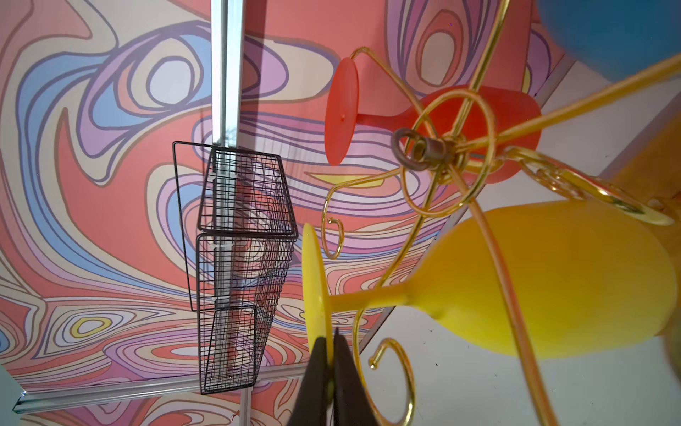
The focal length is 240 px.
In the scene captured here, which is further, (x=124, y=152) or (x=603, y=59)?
(x=124, y=152)

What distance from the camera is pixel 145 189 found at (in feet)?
1.25

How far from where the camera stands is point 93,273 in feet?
1.53

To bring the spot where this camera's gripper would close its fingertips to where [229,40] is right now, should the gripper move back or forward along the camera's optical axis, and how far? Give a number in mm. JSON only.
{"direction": "forward", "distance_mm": 155}

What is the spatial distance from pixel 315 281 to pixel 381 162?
346 mm

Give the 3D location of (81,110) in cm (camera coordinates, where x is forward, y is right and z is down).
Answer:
(30.0, -30.9, -12.1)

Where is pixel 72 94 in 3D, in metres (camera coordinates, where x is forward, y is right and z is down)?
(0.288, -0.307, -0.134)

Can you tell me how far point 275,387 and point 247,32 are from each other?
3.090 ft

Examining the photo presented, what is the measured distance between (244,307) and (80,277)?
0.32 m

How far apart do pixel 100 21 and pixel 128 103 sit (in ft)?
0.26

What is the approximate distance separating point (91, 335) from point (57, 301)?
13.1cm

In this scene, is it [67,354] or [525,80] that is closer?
[525,80]

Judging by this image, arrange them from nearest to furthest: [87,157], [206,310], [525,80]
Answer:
[87,157]
[525,80]
[206,310]

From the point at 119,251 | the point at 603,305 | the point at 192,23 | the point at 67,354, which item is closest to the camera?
the point at 603,305

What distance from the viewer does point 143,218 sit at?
1.350 ft

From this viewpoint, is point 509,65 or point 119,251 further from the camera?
point 119,251

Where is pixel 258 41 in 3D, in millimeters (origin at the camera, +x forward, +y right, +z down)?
(287, -82, -193)

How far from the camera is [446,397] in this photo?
0.48 metres

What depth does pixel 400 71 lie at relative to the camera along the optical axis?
13.19 inches

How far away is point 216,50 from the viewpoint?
0.818ft

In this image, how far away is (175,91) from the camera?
1.001 feet

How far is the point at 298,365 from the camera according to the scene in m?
0.87

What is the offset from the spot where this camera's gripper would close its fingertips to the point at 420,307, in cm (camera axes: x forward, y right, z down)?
(2.8, 5.0, -0.5)

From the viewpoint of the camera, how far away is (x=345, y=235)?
1.708 ft

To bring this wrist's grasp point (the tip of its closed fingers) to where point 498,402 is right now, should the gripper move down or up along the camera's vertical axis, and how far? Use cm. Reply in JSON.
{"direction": "down", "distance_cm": 23.8}

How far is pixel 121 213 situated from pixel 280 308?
41.2 cm

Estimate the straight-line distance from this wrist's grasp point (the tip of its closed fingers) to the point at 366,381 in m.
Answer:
0.84
